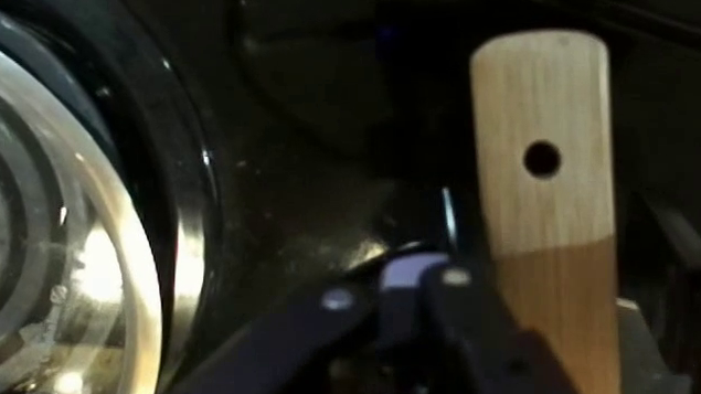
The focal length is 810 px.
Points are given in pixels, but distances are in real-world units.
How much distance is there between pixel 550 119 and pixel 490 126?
11 mm

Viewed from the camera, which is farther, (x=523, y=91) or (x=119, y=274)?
(x=119, y=274)

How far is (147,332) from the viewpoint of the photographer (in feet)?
0.793

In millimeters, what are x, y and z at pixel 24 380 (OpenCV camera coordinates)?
(-97, 55, 255)

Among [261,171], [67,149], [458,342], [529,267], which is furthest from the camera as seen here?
[261,171]

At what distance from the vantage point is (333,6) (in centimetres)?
23.5

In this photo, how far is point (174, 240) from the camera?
0.246 m

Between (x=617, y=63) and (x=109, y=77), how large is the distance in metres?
0.147

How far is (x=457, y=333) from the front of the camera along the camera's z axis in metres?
0.108

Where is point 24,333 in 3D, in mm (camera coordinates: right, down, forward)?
(-96, 40, 251)

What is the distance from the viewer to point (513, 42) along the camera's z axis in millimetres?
146

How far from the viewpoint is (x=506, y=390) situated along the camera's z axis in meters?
0.094

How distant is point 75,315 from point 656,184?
0.579ft

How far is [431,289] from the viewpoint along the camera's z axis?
0.395 feet

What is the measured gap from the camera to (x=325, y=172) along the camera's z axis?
24.7cm

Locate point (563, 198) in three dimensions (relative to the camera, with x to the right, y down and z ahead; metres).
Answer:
(0.040, 0.000, 0.150)

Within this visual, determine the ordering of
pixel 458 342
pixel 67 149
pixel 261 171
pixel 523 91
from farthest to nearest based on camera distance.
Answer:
pixel 261 171
pixel 67 149
pixel 523 91
pixel 458 342

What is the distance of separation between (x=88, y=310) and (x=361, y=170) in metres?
0.090

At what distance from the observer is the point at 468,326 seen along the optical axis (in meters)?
0.110

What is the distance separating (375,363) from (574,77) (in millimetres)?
67

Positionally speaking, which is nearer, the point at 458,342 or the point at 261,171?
the point at 458,342

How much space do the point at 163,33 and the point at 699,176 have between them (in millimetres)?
164

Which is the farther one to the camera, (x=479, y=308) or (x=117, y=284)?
(x=117, y=284)
